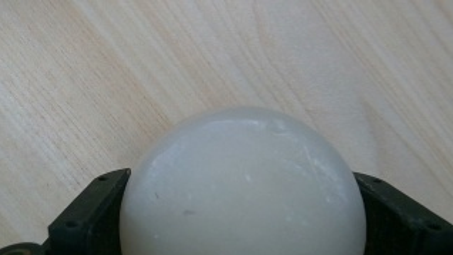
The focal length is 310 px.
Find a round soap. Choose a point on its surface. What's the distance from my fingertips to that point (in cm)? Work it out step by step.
Where the fingertips would meet: pixel (231, 188), depth ≈ 11.2 cm
Round soap: pixel (242, 214), depth ≈ 7.2 cm
Ahead = object depth - fingertip depth = 7.2 - 11.2 = -4.0 cm
Right of the fingertips ≈ -0.1 cm
Down from the fingertips ≈ 0.4 cm
Distance = √(ahead² + right² + down²) = √((-4.0)² + (-0.1)² + 0.4²) = 4.0 cm
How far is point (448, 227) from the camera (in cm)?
6.6
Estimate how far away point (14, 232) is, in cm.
13.3
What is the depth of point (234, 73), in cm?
13.0
